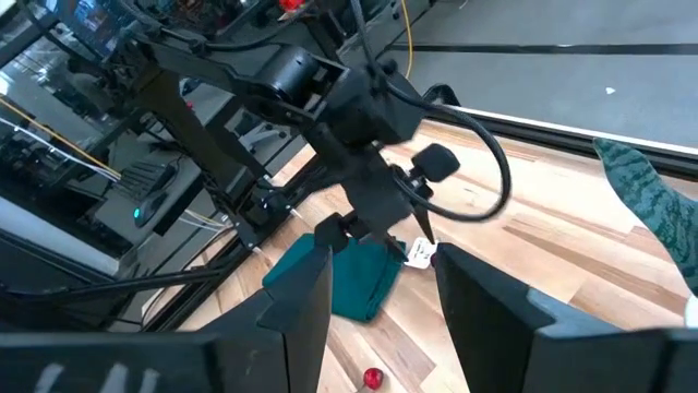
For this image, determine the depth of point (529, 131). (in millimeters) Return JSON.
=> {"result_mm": 516}
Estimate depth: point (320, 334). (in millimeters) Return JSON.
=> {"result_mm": 86}
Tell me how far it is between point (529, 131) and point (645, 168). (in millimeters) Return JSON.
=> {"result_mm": 339}
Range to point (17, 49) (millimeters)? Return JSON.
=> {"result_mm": 2801}
